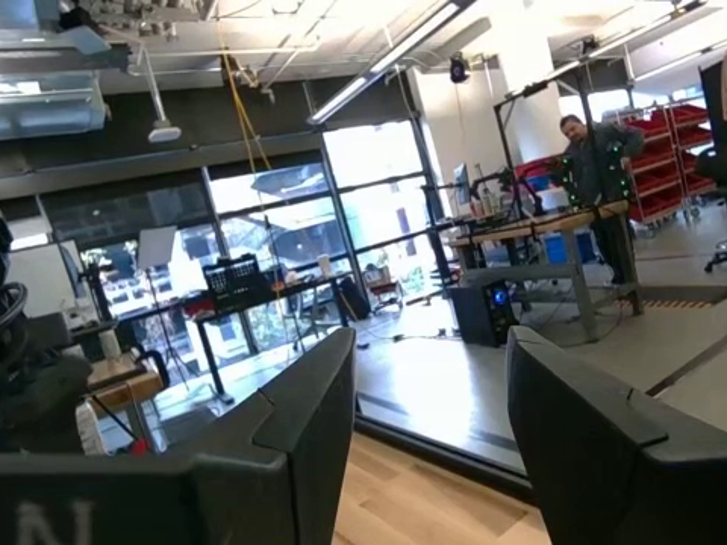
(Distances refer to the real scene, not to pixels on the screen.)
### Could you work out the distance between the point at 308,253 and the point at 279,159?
3.2 ft

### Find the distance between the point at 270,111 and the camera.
16.3 ft

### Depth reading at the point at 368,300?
16.8 ft

